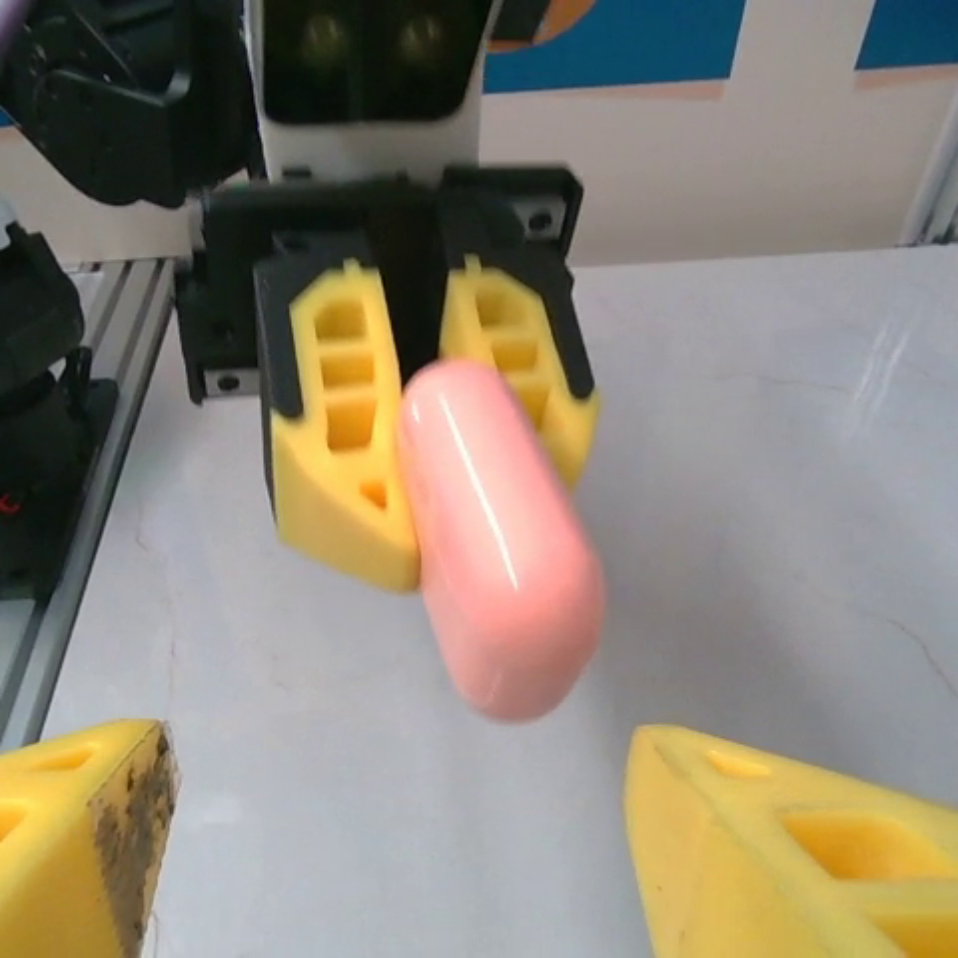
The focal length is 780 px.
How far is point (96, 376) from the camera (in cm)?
58.1
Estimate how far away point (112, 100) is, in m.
0.24
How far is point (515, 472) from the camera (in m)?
0.12
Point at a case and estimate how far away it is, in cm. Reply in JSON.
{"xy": [501, 549], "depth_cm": 11.5}
